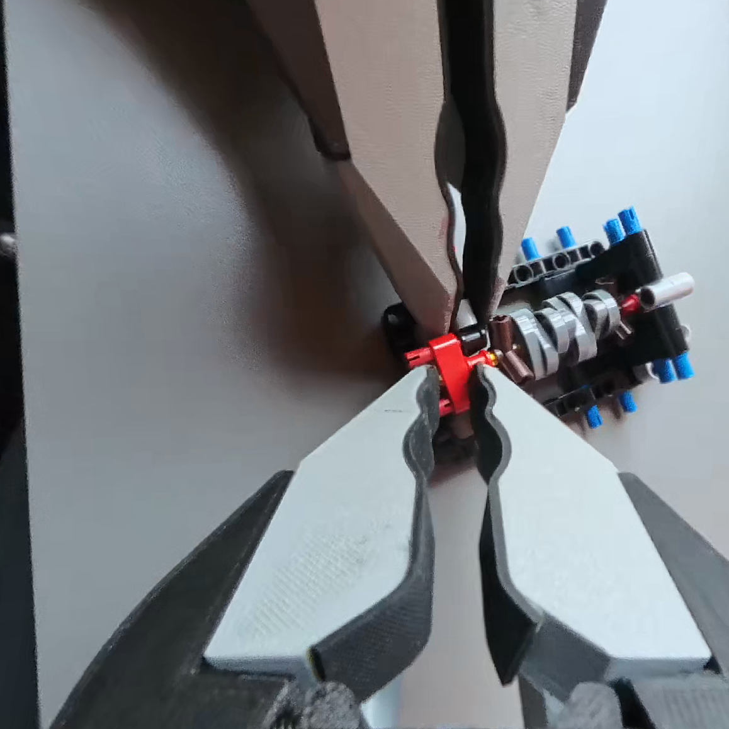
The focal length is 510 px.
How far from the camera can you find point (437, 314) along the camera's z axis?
0.480 feet

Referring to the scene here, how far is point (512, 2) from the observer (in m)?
0.114

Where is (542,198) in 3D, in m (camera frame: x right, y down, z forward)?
(0.069, -0.061, 0.189)

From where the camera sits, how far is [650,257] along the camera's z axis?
149 mm

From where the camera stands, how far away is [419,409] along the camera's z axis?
113mm

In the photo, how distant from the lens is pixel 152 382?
167 mm

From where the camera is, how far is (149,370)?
0.549ft

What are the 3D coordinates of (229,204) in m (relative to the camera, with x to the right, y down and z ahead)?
(-0.039, -0.048, 0.177)

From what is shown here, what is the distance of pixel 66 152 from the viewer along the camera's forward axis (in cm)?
17.5

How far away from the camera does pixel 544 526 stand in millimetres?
77

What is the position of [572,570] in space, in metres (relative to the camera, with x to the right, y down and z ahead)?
(0.031, 0.031, 0.068)

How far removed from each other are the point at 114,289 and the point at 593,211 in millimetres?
165

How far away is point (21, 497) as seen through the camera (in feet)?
0.813

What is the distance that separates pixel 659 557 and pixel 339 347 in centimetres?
12.2
